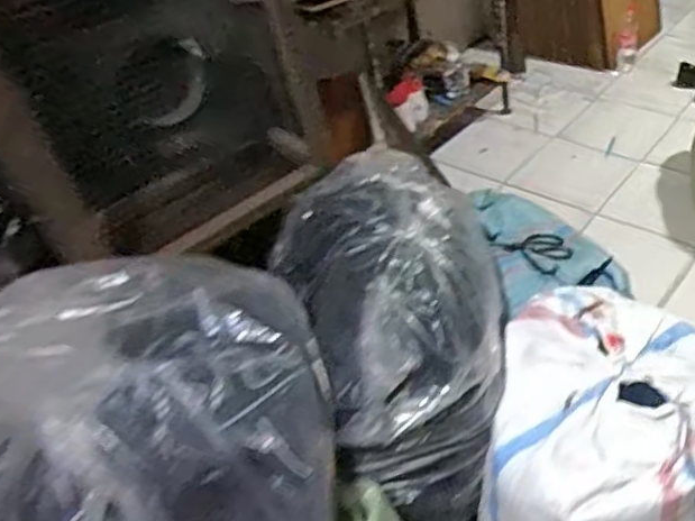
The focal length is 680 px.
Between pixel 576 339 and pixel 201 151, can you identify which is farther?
pixel 201 151

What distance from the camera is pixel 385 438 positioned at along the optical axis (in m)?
0.998

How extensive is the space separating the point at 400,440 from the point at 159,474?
13.94 inches

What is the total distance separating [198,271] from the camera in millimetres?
1081

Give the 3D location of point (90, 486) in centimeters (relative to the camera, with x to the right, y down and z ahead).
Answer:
(-25.5, 23.7, 80.6)

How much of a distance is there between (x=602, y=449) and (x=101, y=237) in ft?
3.119

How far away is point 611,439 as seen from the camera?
97.8cm

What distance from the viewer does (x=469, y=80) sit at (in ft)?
9.283

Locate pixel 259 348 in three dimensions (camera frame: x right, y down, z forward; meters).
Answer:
(-0.101, 0.114, 0.938)

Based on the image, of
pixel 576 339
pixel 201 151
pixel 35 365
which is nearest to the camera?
pixel 35 365

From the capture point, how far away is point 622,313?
1.168m

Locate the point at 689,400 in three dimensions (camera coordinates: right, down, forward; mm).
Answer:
(537, 222, 981)

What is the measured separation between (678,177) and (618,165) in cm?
38.9

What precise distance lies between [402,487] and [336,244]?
408 millimetres

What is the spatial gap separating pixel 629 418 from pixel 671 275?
1298mm

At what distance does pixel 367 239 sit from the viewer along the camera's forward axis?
112.8cm

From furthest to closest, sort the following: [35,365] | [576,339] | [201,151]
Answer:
[201,151], [576,339], [35,365]

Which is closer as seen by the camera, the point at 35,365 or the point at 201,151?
the point at 35,365

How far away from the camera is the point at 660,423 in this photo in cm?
96.5

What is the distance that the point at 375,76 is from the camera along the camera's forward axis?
94.29 inches

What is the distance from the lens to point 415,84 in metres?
2.655

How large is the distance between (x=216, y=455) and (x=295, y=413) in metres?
0.126
